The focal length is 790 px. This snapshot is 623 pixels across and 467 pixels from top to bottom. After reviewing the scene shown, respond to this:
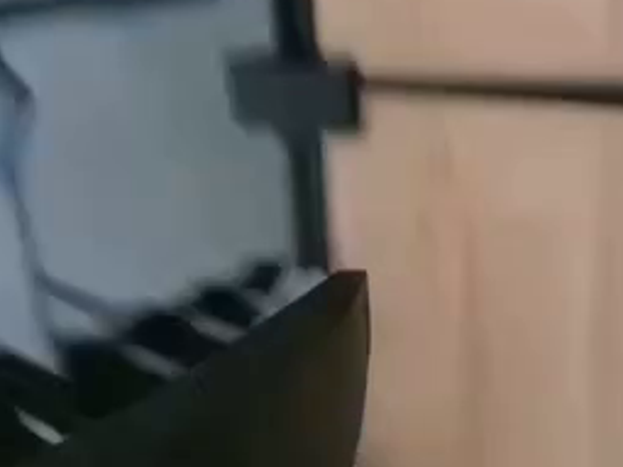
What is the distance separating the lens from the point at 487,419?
26.5 cm

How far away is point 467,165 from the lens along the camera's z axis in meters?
0.239

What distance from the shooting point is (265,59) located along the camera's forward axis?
282 millimetres

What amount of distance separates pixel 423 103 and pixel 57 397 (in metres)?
0.301

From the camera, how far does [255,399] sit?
0.072m

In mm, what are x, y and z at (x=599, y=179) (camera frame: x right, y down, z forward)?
(80, -15, 209)

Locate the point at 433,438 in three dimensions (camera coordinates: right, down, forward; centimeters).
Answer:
(4.5, 7.4, 28.6)

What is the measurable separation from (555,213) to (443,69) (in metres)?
0.055

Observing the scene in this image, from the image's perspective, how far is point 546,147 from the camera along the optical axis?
0.715 ft

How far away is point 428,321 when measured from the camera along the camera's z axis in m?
0.270

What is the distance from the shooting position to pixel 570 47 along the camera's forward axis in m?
0.203

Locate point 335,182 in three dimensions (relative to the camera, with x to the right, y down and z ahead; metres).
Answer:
(0.010, -0.018, 0.280)

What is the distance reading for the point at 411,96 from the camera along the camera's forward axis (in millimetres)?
246

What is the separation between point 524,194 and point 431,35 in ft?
0.181

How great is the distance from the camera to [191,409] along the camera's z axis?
7.1 centimetres

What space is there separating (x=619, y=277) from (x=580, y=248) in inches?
0.56

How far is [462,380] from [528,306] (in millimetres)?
42

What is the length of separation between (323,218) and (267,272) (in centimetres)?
4.3
